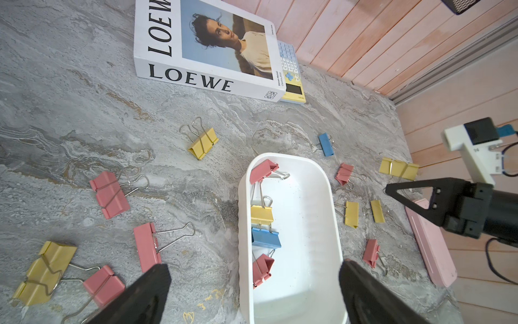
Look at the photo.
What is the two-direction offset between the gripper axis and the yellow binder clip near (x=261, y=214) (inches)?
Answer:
Right by 0.5 in, down by 4.3 in.
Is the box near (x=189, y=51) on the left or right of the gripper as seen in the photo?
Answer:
Left.
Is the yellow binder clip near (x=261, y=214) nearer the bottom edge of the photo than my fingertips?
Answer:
No.
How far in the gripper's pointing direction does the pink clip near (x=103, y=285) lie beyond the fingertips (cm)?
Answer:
6.1 cm.
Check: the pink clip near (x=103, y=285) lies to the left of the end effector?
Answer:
Yes.
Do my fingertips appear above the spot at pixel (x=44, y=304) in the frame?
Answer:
Yes.
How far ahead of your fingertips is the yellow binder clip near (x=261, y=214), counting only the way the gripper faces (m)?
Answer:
0.167 m.
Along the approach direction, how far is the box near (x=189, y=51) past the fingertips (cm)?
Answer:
28.4 cm.
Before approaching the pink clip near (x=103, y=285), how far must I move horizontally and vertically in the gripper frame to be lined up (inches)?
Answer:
Left by 6.6 in, down by 4.4 in.
